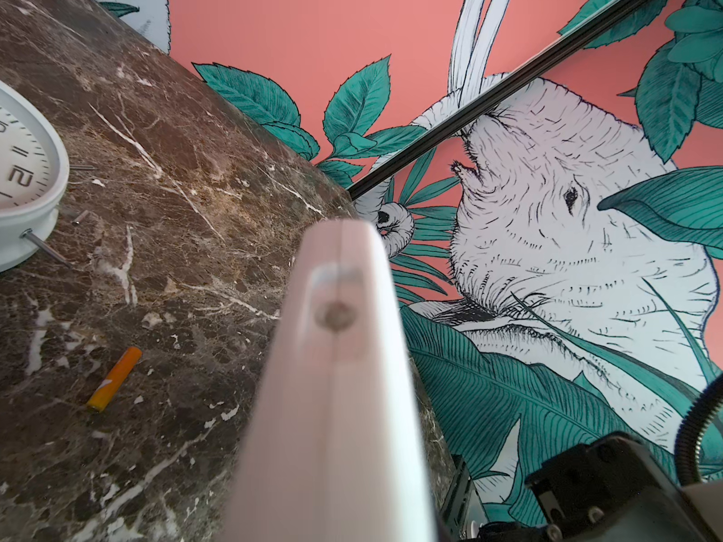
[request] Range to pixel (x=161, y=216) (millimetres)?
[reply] approximately 293 millimetres
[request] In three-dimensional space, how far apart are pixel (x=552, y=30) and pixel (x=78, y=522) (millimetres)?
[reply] approximately 1048 millimetres
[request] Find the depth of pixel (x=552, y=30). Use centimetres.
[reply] approximately 72 centimetres
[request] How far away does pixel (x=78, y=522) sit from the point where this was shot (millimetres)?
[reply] approximately 165 millimetres
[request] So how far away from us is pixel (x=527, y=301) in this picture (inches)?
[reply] approximately 29 inches
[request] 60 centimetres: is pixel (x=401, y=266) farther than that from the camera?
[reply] yes
